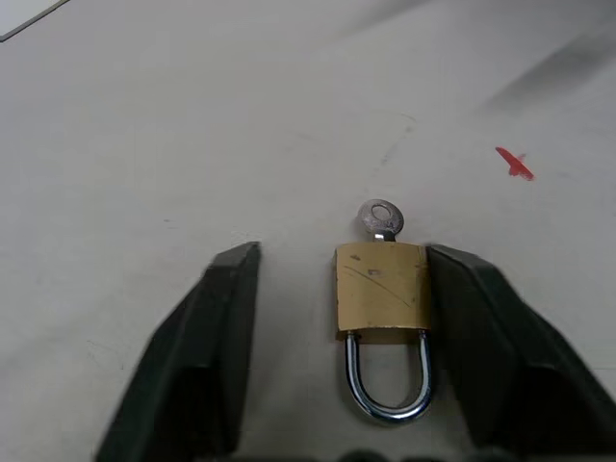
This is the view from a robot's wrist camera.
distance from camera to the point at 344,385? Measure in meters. Roughly 0.087m.
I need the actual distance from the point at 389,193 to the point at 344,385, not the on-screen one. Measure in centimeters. 5.7cm or so.
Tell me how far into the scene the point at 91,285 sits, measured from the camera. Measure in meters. Maybe 0.100m.
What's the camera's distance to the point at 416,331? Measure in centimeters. It's 8.8cm away.
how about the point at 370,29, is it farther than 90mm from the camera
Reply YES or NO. YES.
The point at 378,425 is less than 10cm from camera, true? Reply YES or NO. YES.
